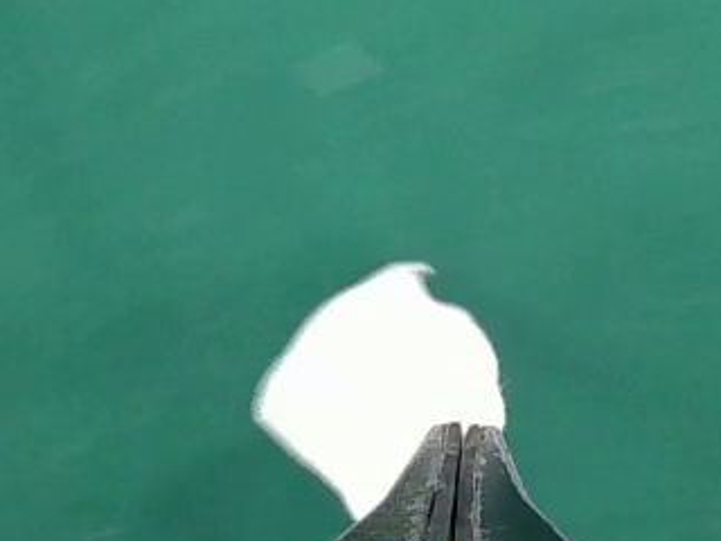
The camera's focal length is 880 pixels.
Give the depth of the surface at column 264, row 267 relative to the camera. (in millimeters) The depth is 209 millimeters.
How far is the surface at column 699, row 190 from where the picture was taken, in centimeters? Roughly 21 centimeters from the viewpoint.
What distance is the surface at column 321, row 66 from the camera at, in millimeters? It's roughly 211 millimeters from the lens.
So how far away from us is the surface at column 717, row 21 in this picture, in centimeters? That's 21 centimeters.
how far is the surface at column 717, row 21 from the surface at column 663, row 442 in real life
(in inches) My estimate is 4 inches.
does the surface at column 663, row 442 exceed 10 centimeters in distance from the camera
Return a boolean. True
